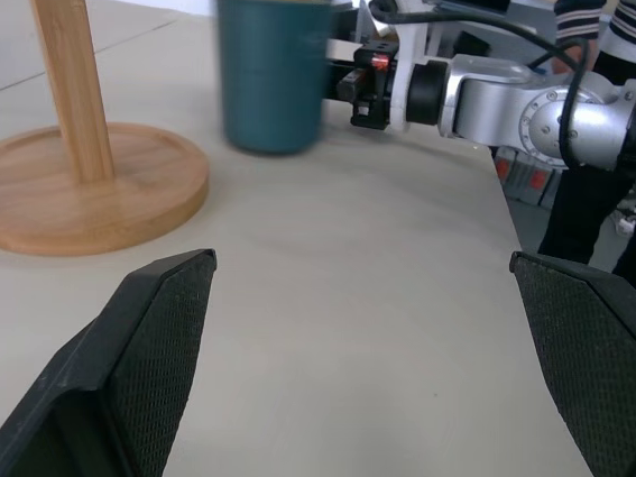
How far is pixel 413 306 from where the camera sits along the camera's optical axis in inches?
8.19

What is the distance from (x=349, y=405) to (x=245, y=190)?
157 millimetres

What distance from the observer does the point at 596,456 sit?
70 mm

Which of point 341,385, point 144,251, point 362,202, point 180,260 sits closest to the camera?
point 180,260

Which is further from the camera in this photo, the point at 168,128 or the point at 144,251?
the point at 168,128

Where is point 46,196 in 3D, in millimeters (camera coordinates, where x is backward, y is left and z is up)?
(-229, 140, 21)

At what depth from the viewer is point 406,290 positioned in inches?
8.56

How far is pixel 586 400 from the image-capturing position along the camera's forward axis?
0.073m

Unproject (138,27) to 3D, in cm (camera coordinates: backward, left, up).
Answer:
(-55.4, 22.6, 26.6)

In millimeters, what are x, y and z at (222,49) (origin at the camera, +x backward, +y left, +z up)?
(-284, 61, 122)

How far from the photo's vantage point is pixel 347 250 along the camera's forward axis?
23.8 cm

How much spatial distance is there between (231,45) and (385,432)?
0.777ft

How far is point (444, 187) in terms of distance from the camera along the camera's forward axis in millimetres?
313

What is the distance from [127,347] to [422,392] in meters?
0.132

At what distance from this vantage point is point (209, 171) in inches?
10.53

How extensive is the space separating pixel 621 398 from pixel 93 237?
0.213 meters

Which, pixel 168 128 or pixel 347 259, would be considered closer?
pixel 347 259

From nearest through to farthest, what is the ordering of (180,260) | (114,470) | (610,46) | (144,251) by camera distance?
(114,470), (180,260), (144,251), (610,46)

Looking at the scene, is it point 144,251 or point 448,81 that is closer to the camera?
point 144,251

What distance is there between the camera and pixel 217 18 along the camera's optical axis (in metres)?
0.274

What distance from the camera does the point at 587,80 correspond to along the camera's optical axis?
27.4 centimetres

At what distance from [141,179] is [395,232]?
0.484ft

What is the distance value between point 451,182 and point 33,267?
26.2 centimetres
